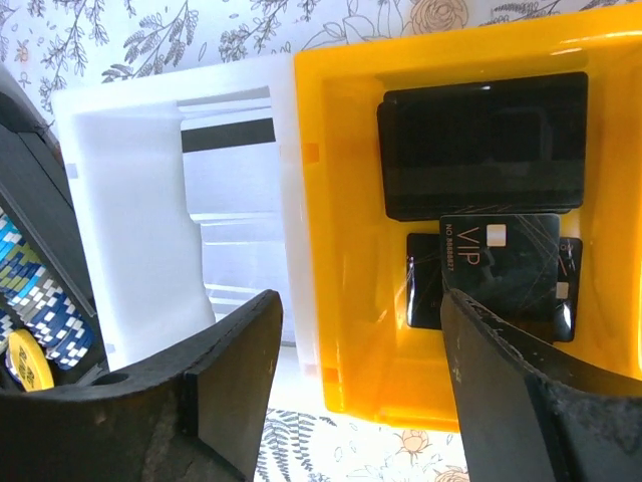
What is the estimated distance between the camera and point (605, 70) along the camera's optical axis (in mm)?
154

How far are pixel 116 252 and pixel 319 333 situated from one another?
11.6cm

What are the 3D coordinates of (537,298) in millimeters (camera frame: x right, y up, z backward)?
(104, -28, -198)

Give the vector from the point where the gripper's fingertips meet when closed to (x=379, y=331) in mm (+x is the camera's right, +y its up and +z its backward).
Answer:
(16, -26, -69)

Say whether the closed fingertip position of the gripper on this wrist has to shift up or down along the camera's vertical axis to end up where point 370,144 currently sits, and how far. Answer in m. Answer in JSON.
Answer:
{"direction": "up", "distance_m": 0.065}

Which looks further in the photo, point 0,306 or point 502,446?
point 0,306

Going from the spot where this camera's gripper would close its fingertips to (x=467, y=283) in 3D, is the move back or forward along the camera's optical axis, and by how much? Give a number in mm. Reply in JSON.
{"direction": "forward", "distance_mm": 59}

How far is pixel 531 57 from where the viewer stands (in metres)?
0.130

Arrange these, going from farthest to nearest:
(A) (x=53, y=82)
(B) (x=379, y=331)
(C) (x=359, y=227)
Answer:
(A) (x=53, y=82) → (B) (x=379, y=331) → (C) (x=359, y=227)

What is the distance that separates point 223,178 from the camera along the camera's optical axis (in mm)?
255

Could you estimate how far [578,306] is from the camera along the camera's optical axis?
19.7 cm

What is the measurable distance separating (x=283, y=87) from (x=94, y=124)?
0.103m

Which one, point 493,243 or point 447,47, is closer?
point 447,47

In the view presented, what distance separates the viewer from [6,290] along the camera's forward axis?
0.278 metres

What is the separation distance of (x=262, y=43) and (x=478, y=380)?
21.1 centimetres

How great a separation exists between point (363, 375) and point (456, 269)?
0.223ft

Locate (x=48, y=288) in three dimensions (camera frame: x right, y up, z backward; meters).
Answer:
(-0.162, -0.029, -0.274)

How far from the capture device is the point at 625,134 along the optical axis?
0.453 ft

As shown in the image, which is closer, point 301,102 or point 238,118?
point 301,102

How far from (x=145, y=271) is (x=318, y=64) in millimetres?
150

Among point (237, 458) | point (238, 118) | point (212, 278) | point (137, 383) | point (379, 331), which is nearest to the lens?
point (137, 383)

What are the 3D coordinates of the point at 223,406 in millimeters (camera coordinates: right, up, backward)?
(-20, -34, -91)

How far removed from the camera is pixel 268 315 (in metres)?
0.130

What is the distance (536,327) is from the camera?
7.95 inches

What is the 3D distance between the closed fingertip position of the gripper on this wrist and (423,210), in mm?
75

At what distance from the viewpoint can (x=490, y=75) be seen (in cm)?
16.3

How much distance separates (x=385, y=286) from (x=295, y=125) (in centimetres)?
10.0
